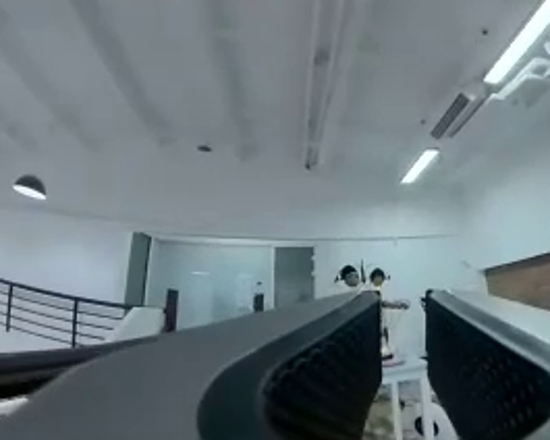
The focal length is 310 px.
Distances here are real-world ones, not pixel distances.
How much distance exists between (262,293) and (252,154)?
2.170 metres

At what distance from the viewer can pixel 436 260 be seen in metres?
4.732

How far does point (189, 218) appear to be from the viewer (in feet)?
17.304

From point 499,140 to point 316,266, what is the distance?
393.6 centimetres

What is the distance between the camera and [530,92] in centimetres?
228.4

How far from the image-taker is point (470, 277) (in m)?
4.590

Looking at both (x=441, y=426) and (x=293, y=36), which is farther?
(x=293, y=36)

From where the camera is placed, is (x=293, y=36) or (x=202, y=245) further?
(x=202, y=245)

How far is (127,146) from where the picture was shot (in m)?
5.456

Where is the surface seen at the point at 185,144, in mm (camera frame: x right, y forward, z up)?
(-1509, 5373, 1186)

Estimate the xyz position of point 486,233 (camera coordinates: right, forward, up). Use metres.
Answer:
(3.146, 4.117, -0.363)

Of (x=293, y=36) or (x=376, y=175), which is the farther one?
(x=376, y=175)

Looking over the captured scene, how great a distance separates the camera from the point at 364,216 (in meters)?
5.006

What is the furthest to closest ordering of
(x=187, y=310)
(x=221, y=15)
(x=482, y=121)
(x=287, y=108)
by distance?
(x=187, y=310), (x=287, y=108), (x=482, y=121), (x=221, y=15)

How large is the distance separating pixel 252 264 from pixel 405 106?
4.031 m

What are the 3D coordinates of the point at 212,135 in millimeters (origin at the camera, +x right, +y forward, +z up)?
(-951, 4746, 1191)

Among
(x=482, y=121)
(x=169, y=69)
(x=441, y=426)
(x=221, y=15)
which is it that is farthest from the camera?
(x=169, y=69)

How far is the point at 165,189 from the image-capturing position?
17.539 feet

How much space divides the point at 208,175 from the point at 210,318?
2557 mm

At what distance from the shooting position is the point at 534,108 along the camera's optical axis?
2.512 metres

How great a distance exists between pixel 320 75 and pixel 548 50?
2.217 m

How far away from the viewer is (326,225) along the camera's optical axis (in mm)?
5050

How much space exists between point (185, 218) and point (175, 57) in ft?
8.815
